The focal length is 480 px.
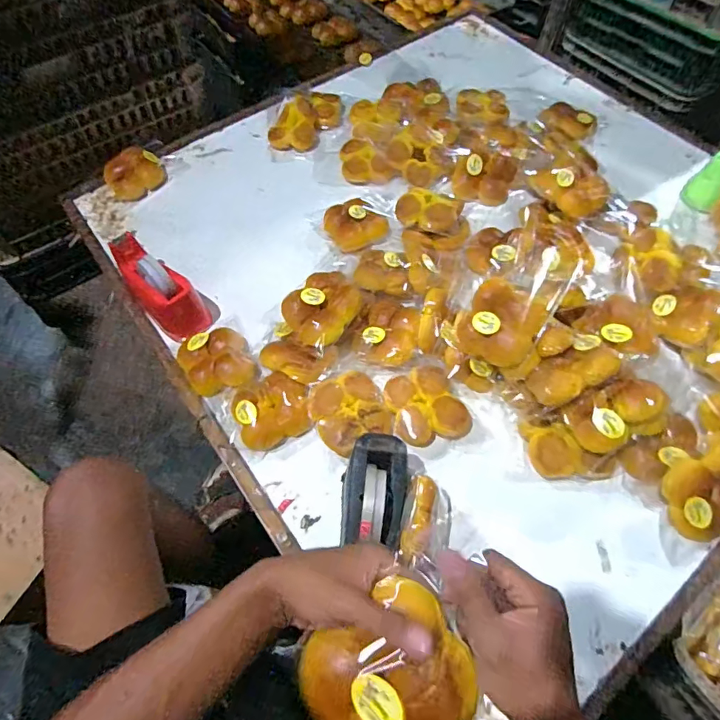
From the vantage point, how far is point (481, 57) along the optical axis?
3.832 feet

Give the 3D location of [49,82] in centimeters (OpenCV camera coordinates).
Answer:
(-54.5, -48.8, 78.8)

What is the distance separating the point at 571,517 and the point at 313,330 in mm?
436

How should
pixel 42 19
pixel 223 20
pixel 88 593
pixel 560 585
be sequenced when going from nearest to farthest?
1. pixel 88 593
2. pixel 560 585
3. pixel 42 19
4. pixel 223 20

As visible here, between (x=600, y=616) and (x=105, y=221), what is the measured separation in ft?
3.389

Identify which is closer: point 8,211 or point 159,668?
point 159,668

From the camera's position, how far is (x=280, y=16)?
1296mm

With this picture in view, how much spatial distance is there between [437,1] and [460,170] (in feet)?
2.630

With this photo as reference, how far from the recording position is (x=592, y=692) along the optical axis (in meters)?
0.547

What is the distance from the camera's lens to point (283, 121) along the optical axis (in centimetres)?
96.4

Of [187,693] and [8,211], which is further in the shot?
[8,211]

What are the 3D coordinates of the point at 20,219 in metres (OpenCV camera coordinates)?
(-0.694, -0.288, 0.925)

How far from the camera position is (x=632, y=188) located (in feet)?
3.265

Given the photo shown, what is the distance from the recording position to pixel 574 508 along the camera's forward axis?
0.654 m

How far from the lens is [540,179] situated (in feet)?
2.945

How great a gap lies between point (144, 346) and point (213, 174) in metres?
0.405

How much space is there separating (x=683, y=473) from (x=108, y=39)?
112.8 centimetres

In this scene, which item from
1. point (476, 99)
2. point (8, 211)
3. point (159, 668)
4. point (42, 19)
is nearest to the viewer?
point (159, 668)

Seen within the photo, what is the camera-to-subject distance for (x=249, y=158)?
992 mm

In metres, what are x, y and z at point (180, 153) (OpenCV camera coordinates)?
(-0.384, -0.442, 0.977)

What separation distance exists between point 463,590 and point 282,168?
880 millimetres

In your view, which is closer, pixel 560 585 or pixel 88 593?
pixel 88 593

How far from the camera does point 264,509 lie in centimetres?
64.8
